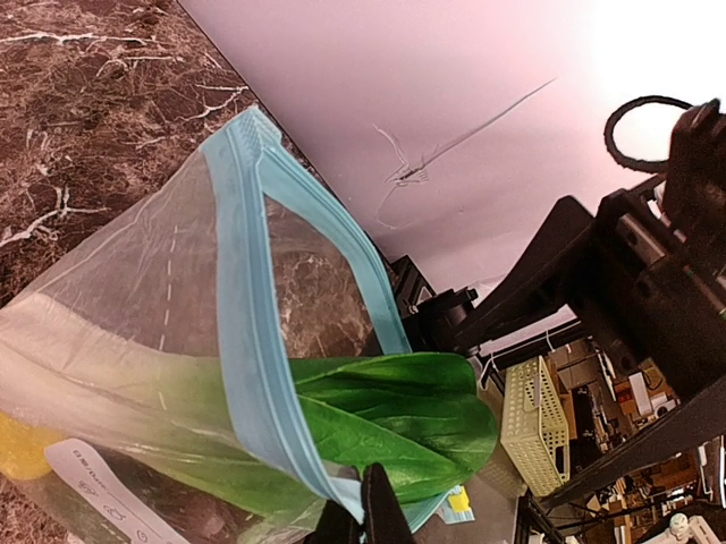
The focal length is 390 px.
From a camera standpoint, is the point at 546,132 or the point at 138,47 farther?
the point at 546,132

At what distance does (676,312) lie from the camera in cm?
11.0

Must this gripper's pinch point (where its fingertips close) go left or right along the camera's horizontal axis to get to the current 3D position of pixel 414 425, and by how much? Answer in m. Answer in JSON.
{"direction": "right", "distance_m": 0.024}

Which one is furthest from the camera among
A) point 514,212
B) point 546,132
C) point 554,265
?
point 514,212

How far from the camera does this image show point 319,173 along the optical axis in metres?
0.695

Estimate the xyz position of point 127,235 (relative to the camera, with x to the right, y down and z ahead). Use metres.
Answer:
(-0.205, -0.035, 0.312)

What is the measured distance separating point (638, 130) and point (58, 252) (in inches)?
30.10

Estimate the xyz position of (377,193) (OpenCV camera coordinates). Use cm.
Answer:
(4.3, -14.3, 68.6)

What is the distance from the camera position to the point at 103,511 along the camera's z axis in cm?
19.1

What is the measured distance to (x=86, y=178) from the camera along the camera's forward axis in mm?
301

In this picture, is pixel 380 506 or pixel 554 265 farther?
pixel 554 265

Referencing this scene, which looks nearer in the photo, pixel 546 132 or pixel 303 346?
pixel 303 346

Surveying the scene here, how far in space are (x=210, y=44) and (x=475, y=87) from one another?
0.442 m

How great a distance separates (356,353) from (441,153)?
1.162 feet

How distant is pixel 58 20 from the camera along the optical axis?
318mm

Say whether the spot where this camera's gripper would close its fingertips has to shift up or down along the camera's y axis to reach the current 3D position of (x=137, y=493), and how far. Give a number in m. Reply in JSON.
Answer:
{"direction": "down", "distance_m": 0.099}

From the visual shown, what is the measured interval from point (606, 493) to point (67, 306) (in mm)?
4531

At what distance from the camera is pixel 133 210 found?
32.7cm

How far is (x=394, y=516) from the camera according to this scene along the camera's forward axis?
0.066m

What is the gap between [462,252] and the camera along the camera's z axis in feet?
2.310

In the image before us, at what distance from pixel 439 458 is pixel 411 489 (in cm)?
1.8

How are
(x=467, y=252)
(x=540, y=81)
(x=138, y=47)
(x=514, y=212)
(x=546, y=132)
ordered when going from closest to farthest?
(x=138, y=47)
(x=540, y=81)
(x=546, y=132)
(x=514, y=212)
(x=467, y=252)

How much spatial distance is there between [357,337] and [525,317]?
0.354 m

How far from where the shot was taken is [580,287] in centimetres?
16.9

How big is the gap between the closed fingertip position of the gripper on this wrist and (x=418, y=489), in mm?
70

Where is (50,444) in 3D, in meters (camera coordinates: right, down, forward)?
(-0.195, 0.110, 0.180)

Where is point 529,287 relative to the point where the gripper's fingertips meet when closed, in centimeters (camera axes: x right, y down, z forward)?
(6.8, -4.8, 5.2)
